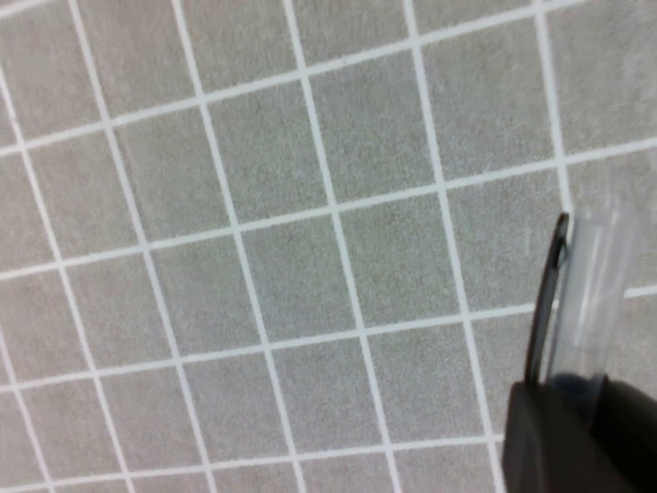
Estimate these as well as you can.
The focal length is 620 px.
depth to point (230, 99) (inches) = 8.8
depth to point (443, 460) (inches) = 9.5
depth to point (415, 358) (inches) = 9.2
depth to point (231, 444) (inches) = 10.2
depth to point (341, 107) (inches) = 8.5
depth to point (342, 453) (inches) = 9.8
